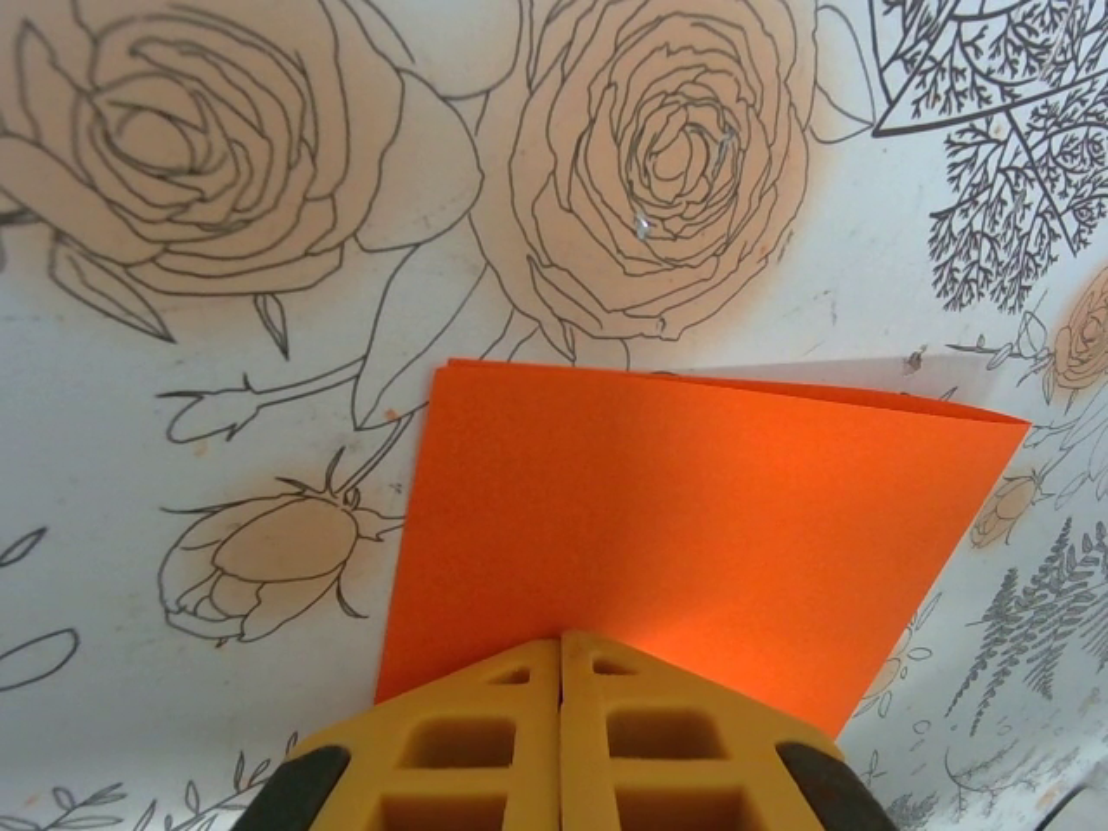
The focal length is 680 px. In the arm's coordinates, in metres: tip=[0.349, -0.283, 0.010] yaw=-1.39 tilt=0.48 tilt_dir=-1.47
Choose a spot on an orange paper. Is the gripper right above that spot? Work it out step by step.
Orange paper: pixel (752, 532)
Where the gripper would land: (556, 663)
Gap right in the picture ~ 0.029 m
Gap up in the picture ~ 0.015 m
Picture right, in the arm's axes = (cos(yaw), sin(yaw)) = (cos(-1.39), sin(-1.39)) = (0.180, -0.984)
Picture up, in the arm's axes = (-sin(yaw), cos(yaw)) = (0.984, 0.180)
Move = gap right * picture right + gap up * picture up = 0.029 * (0.180, -0.984) + 0.015 * (0.984, 0.180) = (0.020, -0.026) m
Goal = tip + move = (0.349, -0.283) + (0.020, -0.026) = (0.369, -0.309) m
Length of the move = sqrt(0.020**2 + (-0.026)**2) = 0.033 m
Lined up (within 0.02 m)? 0.033 >= 0.02, so no
